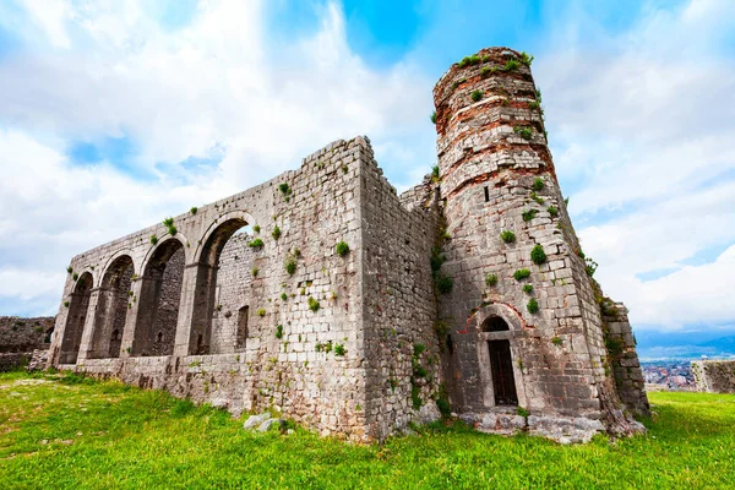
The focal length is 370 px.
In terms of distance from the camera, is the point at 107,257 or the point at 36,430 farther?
the point at 107,257

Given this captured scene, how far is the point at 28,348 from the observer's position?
64.8ft

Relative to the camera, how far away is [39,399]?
34.7 feet

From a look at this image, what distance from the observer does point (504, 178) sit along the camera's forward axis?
35.7 ft

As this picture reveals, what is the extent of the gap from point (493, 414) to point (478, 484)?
4109 mm

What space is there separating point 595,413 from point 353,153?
8.16m

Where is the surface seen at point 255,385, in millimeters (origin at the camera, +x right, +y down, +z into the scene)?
(-2938, 3676, 9672)

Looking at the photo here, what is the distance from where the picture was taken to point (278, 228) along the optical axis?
10719 millimetres

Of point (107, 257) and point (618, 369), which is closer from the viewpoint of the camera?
point (618, 369)

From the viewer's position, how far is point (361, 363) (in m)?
7.73

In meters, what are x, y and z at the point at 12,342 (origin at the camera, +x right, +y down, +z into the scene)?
(-18.68, 5.13, 19.44)

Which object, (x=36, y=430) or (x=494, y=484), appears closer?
(x=494, y=484)

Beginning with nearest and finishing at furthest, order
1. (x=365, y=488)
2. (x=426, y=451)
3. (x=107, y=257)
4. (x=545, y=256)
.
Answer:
(x=365, y=488), (x=426, y=451), (x=545, y=256), (x=107, y=257)

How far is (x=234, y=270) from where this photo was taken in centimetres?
1958

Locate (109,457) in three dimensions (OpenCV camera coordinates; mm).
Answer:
(-4741, 3908, 6785)

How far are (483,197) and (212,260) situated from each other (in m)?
9.70

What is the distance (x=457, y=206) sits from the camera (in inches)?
465

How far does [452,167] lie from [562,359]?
6.65 meters

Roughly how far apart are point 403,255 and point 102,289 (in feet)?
46.6

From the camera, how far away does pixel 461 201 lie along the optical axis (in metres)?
11.7

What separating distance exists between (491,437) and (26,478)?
854 centimetres

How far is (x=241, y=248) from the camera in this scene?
19.9 meters

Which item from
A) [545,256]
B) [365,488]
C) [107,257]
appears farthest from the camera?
[107,257]
